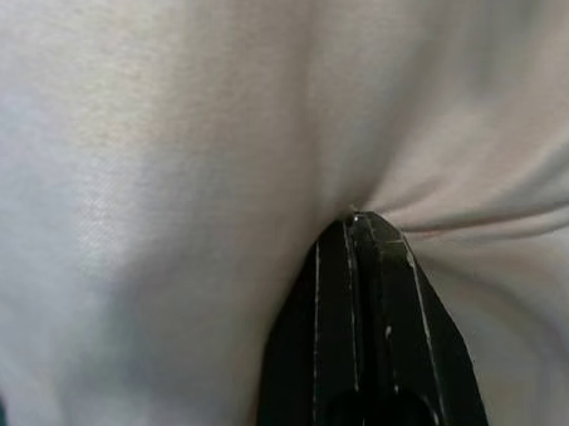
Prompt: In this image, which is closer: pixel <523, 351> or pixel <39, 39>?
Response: Pixel <39, 39>.

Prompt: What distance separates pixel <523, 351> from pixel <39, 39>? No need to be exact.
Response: 10 centimetres.

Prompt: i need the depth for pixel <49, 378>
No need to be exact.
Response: 8 centimetres.

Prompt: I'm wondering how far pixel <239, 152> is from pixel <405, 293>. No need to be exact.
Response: 3 centimetres.

